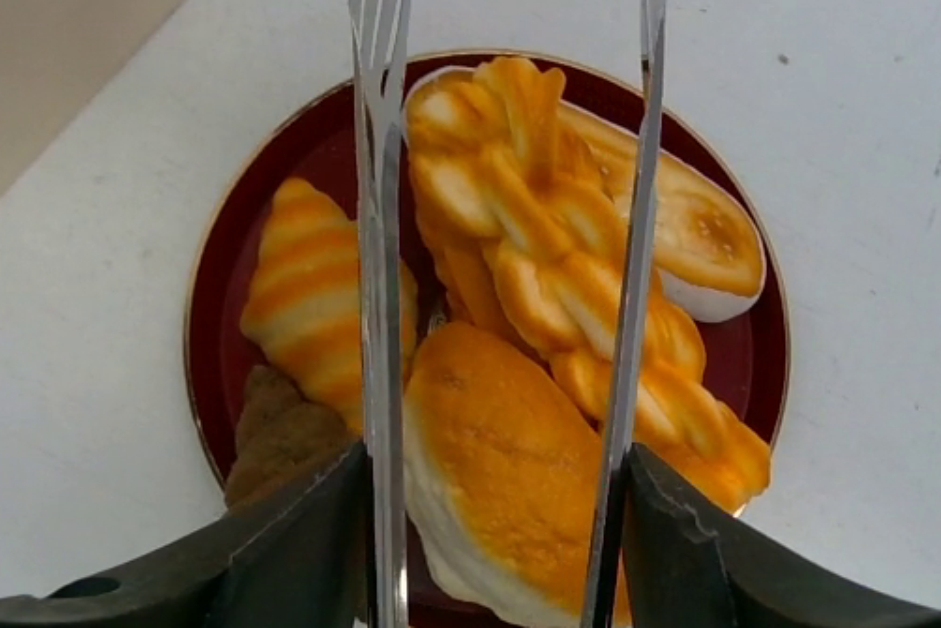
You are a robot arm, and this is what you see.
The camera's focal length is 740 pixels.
[INFO] lateral move to align with the dark red plate at column 312, row 147: Left: 4.3 inches.
[INFO] the braided pastry at column 520, row 225 vs the striped croissant at column 304, row 293 closer to fingers: The braided pastry.
[INFO] TCP approach offset of the dark red plate at column 312, row 147: 10.1 inches.
